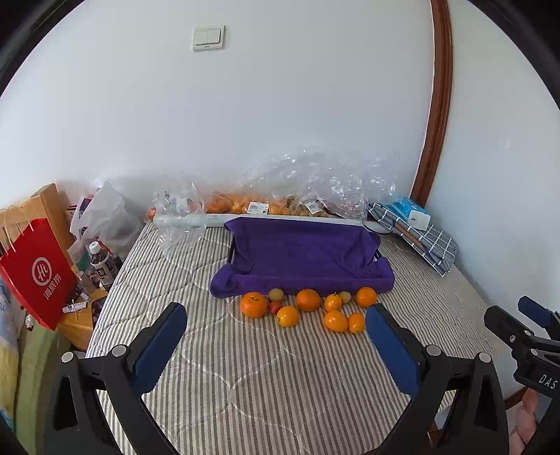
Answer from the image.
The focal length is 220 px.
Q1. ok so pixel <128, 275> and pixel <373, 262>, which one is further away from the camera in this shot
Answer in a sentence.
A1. Pixel <373, 262> is further away.

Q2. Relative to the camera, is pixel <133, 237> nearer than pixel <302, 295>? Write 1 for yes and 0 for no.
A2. 0

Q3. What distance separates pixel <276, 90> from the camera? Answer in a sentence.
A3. That's 504 millimetres.

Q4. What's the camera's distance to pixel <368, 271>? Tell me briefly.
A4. About 434 millimetres from the camera.

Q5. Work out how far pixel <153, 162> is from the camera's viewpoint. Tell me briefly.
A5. Roughly 566 millimetres.

